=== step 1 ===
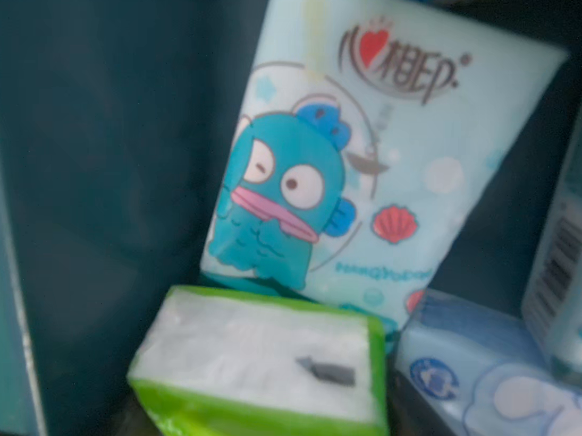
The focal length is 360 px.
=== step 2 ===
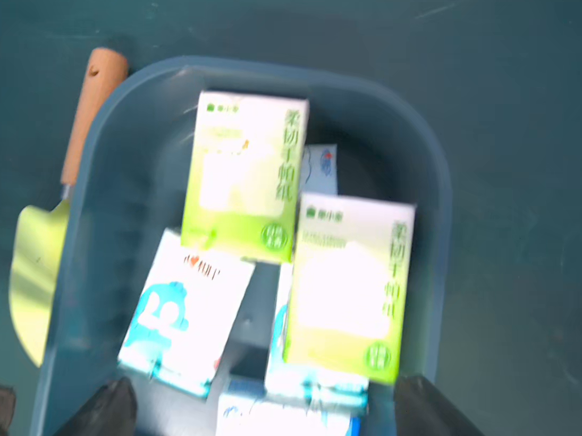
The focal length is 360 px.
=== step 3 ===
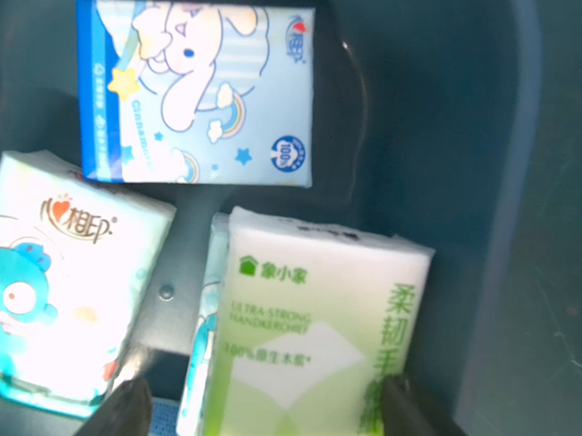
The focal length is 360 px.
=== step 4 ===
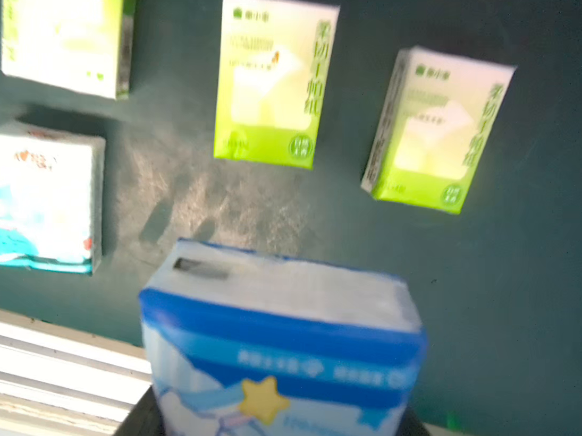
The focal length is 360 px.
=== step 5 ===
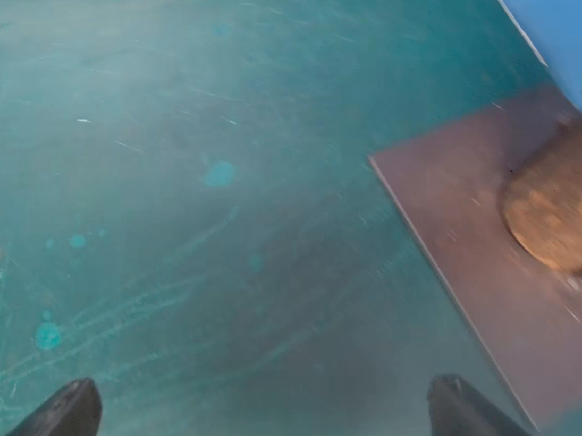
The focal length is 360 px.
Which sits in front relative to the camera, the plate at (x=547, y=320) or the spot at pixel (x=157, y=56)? The plate at (x=547, y=320) is nearer the lens.
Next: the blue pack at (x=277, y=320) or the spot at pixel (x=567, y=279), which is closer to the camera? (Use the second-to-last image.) The blue pack at (x=277, y=320) sits closer.
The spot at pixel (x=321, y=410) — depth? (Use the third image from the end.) The depth is 9.4 cm.
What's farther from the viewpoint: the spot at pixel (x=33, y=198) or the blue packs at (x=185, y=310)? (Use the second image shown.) My answer is the spot at pixel (x=33, y=198).
